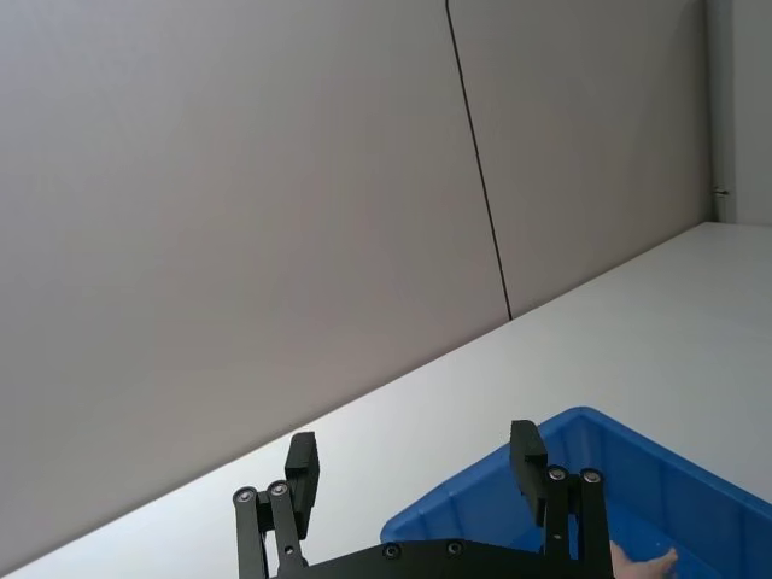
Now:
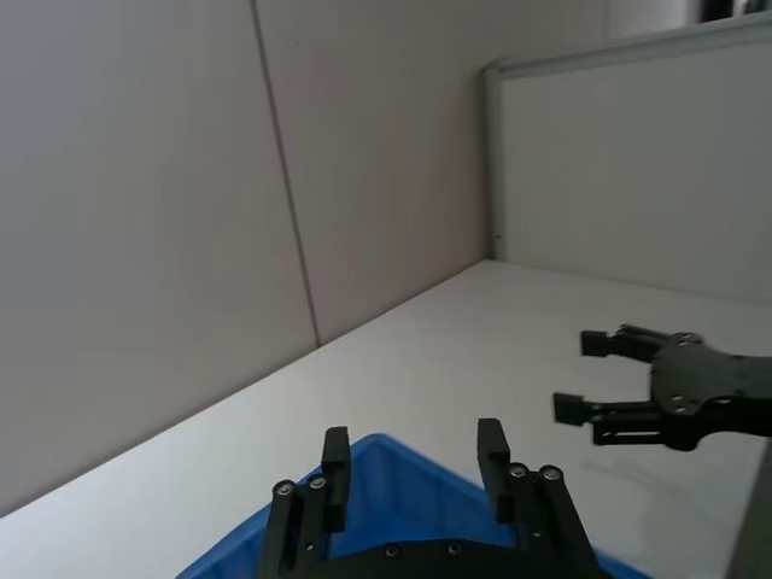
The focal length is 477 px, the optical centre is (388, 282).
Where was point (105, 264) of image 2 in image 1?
[316, 241]
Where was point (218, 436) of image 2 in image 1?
[417, 401]
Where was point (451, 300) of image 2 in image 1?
[664, 269]
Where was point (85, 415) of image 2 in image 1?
[305, 374]
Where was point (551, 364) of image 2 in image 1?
out of view
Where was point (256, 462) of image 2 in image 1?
[454, 428]
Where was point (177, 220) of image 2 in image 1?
[375, 197]
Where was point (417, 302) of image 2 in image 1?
[621, 272]
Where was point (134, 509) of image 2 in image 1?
[348, 459]
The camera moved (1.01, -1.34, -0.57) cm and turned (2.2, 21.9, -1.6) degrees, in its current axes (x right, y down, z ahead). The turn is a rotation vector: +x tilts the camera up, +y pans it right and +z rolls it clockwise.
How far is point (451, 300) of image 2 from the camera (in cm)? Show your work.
Same point in image 1: (664, 269)
Lens distortion: small
With the camera's turn undone = (664, 269) rotated by (-2.2, -21.9, 1.6) degrees = (456, 292)
Shift in y = 292 − 300 = -8 px, too small to triangulate
Depth by eye ≈ 77.0 cm
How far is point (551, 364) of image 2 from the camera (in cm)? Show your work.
Same point in image 1: out of view, so can't triangulate
Depth by eye ≈ 57.4 cm
